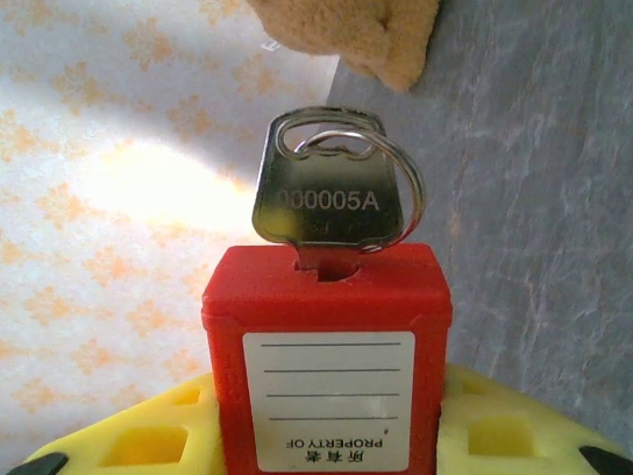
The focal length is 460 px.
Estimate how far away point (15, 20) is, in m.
0.47
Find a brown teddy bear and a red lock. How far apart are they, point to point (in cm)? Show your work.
Brown teddy bear: at (354, 2), depth ≈ 32.7 cm
Red lock: at (328, 367), depth ≈ 7.1 cm
Difference across the image ≈ 18.3 cm
Depth difference = 32.7 - 7.1 = 25.6 cm
Distance = √(difference across the image² + depth difference²) = √(18.3² + 25.6²) = 31.5 cm
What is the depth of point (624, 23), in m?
0.21
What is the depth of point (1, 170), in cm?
52.3
